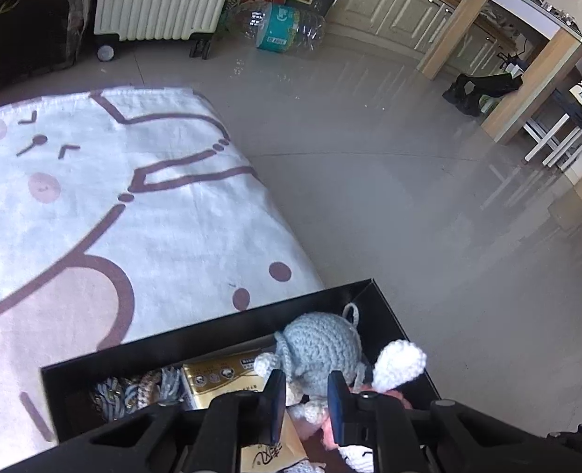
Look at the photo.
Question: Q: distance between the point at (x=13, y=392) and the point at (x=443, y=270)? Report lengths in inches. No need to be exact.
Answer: 27 in

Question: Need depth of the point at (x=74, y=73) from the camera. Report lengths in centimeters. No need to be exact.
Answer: 69 cm

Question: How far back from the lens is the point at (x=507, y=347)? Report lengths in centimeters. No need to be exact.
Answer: 58 cm

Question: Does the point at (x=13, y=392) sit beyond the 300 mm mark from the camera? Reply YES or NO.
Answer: NO

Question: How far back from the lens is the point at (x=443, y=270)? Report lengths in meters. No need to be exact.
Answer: 0.65 m

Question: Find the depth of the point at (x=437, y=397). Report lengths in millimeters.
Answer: 177 mm

